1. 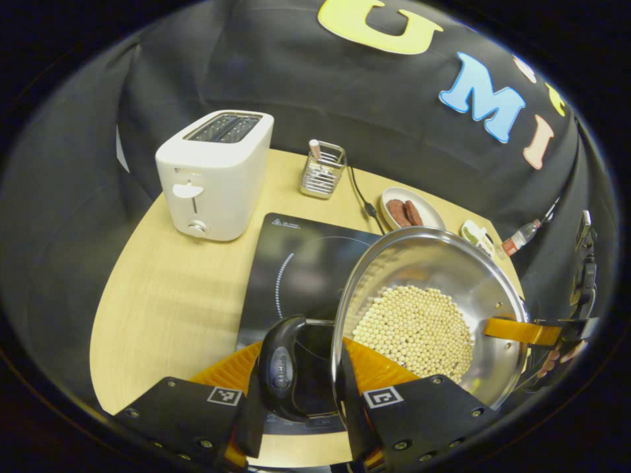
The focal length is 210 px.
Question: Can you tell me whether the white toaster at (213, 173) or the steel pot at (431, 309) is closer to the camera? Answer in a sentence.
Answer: Out of the white toaster at (213, 173) and the steel pot at (431, 309), closest to the camera is the white toaster.

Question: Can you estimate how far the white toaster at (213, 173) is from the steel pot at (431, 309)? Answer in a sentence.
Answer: The direct distance between the steel pot at (431, 309) and the white toaster at (213, 173) works out to 0.294 m.

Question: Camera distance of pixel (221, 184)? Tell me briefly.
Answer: From the lens, pixel (221, 184) is about 0.178 m away.

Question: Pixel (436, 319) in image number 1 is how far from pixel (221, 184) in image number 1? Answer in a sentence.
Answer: The vector from pixel (221, 184) in image number 1 to pixel (436, 319) in image number 1 has a length of 0.296 m.

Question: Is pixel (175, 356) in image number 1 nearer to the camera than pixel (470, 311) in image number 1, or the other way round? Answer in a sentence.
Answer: Of pixel (175, 356) in image number 1 and pixel (470, 311) in image number 1, the one nearer the lens is pixel (175, 356) in image number 1.

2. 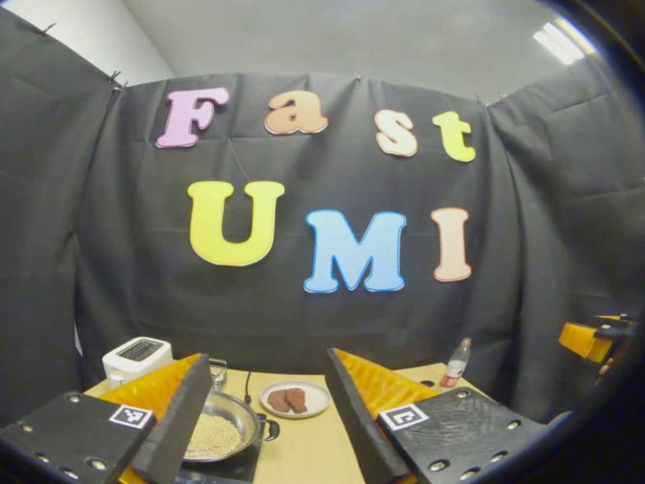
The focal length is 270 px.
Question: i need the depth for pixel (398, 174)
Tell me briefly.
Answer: The range from the camera to pixel (398, 174) is 0.741 m.

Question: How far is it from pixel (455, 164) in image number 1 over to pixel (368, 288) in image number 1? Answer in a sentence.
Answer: The distance from pixel (455, 164) in image number 1 to pixel (368, 288) in image number 1 is 0.565 m.

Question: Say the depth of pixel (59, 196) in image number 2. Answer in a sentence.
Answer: Relative to the camera, pixel (59, 196) in image number 2 sits at a depth of 0.522 m.

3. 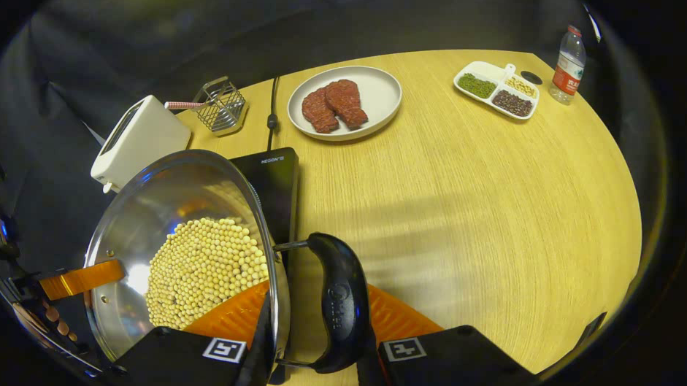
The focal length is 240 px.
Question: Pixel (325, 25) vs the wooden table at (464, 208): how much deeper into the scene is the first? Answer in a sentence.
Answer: The depth offset of pixel (325, 25) relative to the wooden table at (464, 208) is 0.136 m.

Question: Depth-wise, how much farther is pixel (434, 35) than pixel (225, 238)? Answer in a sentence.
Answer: Pixel (434, 35) is farther from the camera than pixel (225, 238) by 0.231 m.

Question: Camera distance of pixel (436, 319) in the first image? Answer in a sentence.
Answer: The distance from the camera to pixel (436, 319) in the first image comes out to 0.210 m.

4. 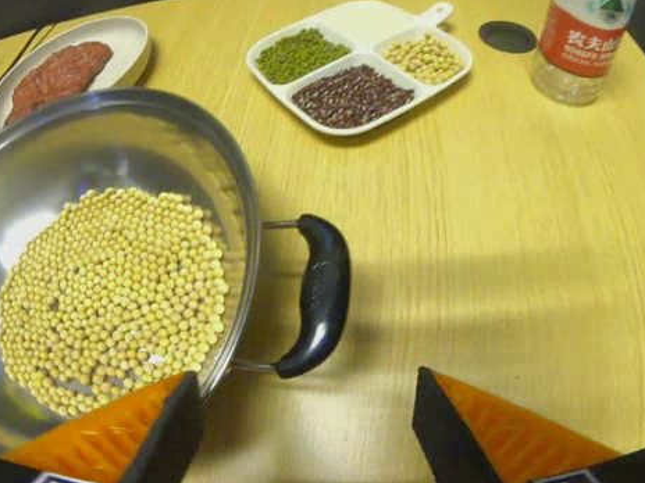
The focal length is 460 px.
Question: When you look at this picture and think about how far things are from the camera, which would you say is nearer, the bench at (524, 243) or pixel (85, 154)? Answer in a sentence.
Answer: Of the two, the bench at (524, 243) and pixel (85, 154), the one nearest the camera is the bench at (524, 243).

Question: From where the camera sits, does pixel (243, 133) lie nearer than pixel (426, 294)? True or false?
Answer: False.

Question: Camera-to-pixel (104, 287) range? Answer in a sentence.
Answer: From the viewpoint of this photo, pixel (104, 287) is 0.269 m away.

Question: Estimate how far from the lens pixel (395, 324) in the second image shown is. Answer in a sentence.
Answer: The range from the camera to pixel (395, 324) in the second image shown is 0.733 m.

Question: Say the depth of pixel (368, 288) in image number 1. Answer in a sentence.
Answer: The range from the camera to pixel (368, 288) in image number 1 is 0.196 m.

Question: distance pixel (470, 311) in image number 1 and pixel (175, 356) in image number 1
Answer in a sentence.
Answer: A straight line from pixel (470, 311) in image number 1 to pixel (175, 356) in image number 1 would be 0.377 m long.

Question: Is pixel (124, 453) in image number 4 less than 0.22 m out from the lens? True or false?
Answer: True.

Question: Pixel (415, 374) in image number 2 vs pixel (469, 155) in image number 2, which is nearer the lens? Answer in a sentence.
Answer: Between pixel (469, 155) in image number 2 and pixel (415, 374) in image number 2, the nearer to the camera turns out to be pixel (415, 374) in image number 2.

